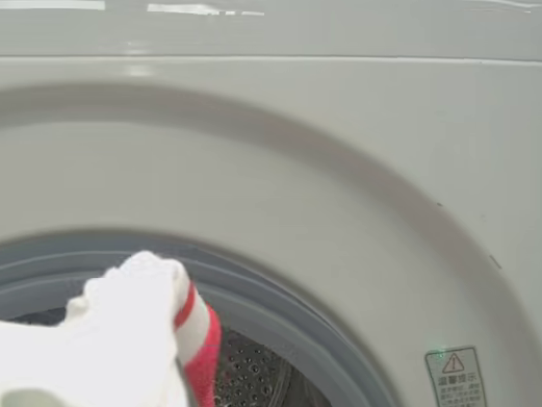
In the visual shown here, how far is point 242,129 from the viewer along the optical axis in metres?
0.218

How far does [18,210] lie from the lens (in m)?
0.194

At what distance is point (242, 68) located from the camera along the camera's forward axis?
0.215 metres

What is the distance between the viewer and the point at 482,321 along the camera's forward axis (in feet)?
0.857

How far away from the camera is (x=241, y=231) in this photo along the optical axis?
0.223 m

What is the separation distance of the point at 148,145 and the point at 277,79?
0.058 m

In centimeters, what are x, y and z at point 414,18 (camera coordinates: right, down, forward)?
(5.6, -7.4, 23.5)

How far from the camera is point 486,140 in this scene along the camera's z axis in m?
0.247

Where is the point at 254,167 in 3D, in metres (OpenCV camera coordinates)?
(-0.007, -0.014, 0.222)

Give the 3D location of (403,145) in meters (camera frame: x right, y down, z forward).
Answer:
(0.053, -0.023, 0.236)

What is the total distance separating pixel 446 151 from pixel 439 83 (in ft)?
0.092

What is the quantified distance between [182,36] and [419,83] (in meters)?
0.099

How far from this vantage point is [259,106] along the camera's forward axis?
0.716ft

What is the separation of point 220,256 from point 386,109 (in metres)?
0.091

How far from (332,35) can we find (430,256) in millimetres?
104

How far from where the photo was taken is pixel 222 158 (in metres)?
0.217

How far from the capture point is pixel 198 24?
0.209m
